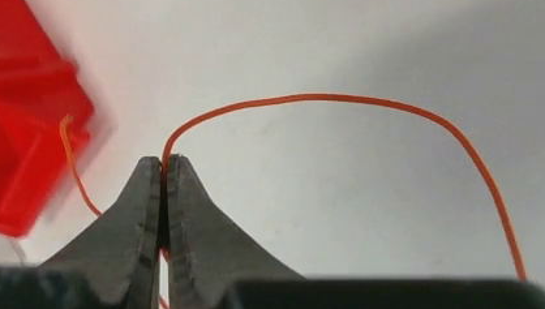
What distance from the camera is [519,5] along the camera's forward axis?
0.211 m

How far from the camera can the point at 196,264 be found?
79 millimetres

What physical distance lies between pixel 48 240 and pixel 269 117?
231 mm

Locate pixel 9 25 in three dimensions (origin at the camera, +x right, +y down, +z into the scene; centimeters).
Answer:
(-17.4, -8.5, 34.5)

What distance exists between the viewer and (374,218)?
0.261 m

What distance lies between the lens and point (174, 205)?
0.349ft

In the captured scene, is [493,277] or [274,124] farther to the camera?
[274,124]

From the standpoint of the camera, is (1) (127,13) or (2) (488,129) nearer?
(2) (488,129)

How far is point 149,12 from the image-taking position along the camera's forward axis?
31.1cm

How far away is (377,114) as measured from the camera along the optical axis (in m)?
0.249

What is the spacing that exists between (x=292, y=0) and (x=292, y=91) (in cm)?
4.2

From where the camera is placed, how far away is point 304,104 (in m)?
0.268

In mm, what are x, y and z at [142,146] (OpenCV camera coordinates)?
(-79, -5, 335)

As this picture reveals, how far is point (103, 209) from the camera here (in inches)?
14.55

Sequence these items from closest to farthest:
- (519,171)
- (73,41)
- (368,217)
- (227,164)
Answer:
(519,171), (368,217), (227,164), (73,41)

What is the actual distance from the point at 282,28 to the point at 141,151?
0.410 ft

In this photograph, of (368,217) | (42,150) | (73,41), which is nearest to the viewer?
(368,217)

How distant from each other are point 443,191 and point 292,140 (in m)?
0.070

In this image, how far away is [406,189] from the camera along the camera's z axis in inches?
9.83

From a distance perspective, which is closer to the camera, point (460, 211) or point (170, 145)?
point (460, 211)

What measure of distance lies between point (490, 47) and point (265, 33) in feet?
0.324

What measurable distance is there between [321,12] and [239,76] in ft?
0.182

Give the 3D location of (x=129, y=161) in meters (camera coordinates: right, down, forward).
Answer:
(-0.089, 0.004, 0.344)
